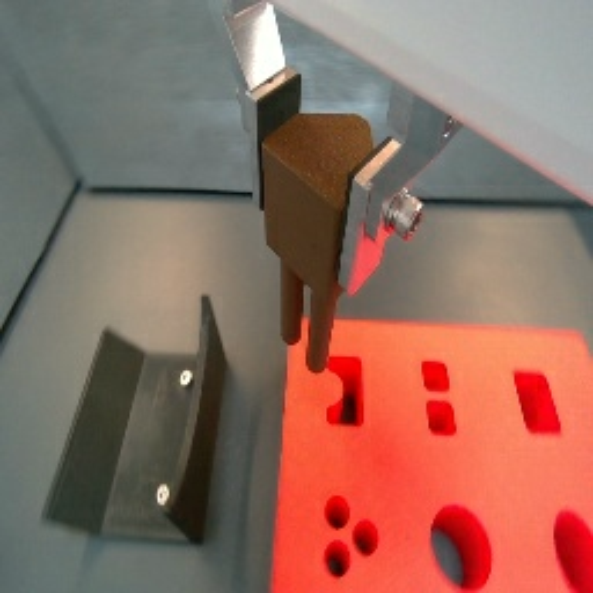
**Question:** Estimate the true distance between the point at 350,135 and the red board at 499,476.
**Answer:** 20.1 cm

**Question:** Please tell me the depth of the red board at 499,476 as seen from the camera.
**Answer:** 23.4 cm

**Question:** Can you tell how far the point at 575,383 is from the camera?
**Answer:** 26.2 cm

**Question:** If I'm looking through this camera, how far away is the point at 147,404?
**Answer:** 31.6 cm

**Question:** Find the distance between the point at 506,550 and the camera.
**Answer:** 21.5 cm

**Question:** Please compute the straight-line distance between the point at 179,142 and the point at 506,550.
**Answer:** 42.8 cm

**Question:** whats closer to the camera the point at 350,135 or the point at 436,265
**Answer:** The point at 350,135

**Question:** distance from camera to the point at 179,142?
**Answer:** 43.7 cm

